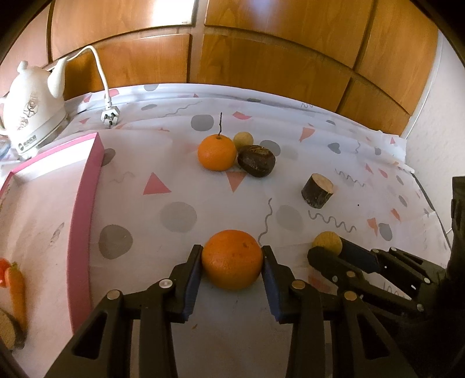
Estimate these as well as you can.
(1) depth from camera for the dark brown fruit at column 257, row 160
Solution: 18.4 cm.
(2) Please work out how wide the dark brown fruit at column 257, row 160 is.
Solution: Around 4.1 cm, I'd say.
